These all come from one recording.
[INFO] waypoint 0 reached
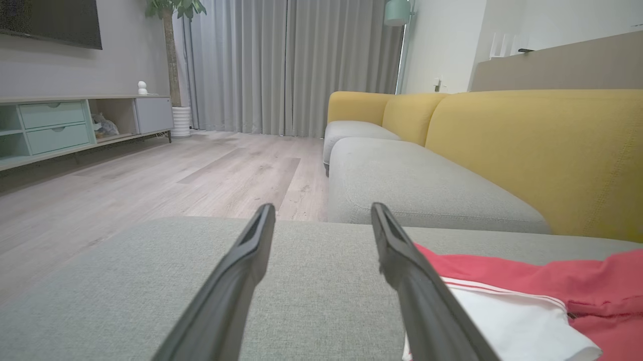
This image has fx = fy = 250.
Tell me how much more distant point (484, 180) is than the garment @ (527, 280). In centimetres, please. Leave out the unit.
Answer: 57.0
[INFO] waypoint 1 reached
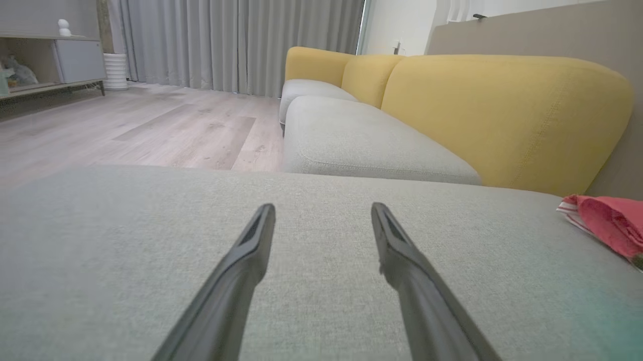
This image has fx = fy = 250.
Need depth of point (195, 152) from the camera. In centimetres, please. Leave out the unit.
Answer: 135.3
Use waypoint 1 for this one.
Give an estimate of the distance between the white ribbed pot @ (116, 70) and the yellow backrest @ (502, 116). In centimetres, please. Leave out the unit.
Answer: 328.8
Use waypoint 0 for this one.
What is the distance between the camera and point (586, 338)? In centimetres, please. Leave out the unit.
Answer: 19.3
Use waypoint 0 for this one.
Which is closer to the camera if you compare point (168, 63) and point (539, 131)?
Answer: point (539, 131)
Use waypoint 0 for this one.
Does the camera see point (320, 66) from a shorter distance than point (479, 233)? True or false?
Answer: false
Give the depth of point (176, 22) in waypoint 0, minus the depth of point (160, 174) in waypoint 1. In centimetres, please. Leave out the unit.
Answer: 269.3
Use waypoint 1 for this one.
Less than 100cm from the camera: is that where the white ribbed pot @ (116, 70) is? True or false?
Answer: false
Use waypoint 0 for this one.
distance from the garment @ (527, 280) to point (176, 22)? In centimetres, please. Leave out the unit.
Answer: 415.5
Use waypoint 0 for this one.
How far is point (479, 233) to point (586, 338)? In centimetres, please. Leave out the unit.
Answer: 25.3
